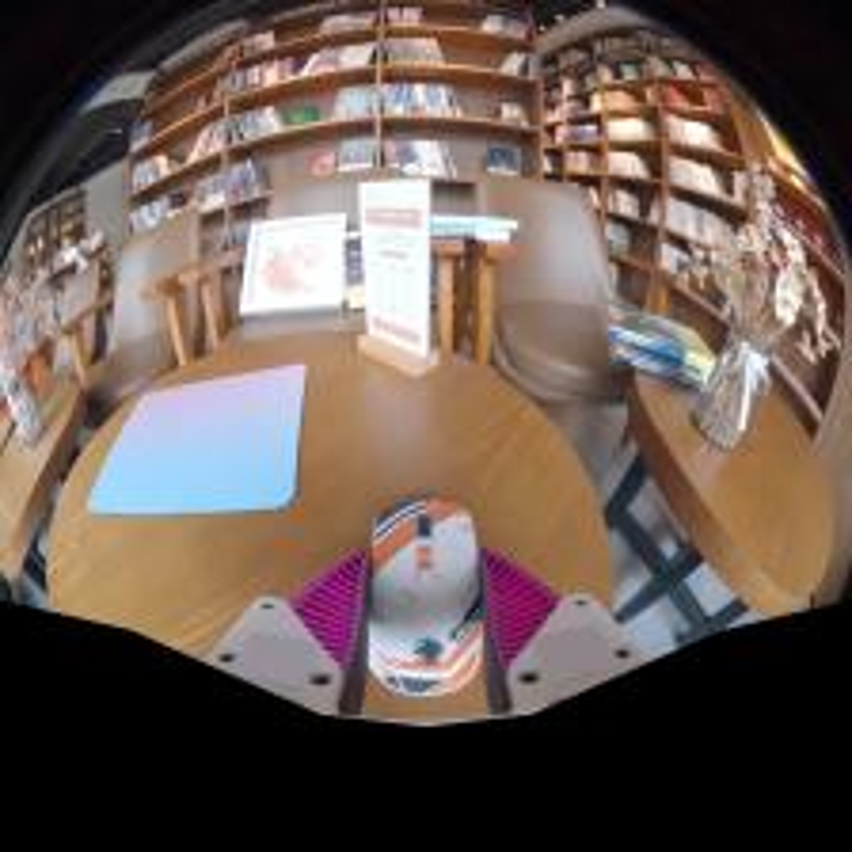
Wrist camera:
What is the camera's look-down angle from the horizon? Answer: Approximately 41°
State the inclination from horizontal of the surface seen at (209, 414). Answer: Approximately 0°
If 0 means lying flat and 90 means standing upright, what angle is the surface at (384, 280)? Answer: Approximately 89°
